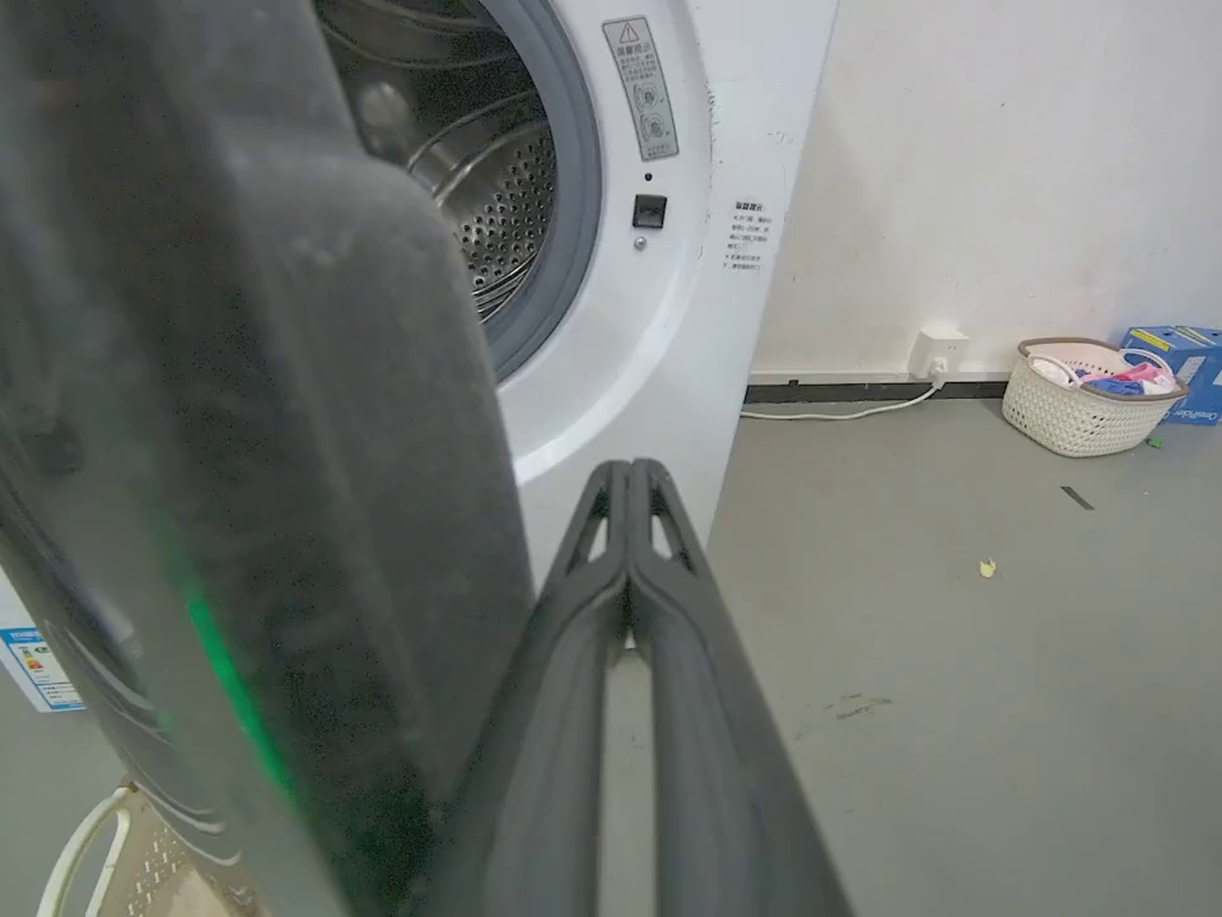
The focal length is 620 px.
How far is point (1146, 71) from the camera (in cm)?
99.0
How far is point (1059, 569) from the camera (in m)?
0.903
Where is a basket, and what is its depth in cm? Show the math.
Pixel: (1083, 422)
Opposite edges: (1010, 381), (1164, 416)
Span in pixels = √((1164 − 1010)² + (416 − 381)²) = 158 px
Actual span ≈ 29.3 cm
Distance from the camera = focal length × actual span / span in pixels = 620 × 29.3 / 158 = 115.0 cm
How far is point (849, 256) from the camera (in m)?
1.064
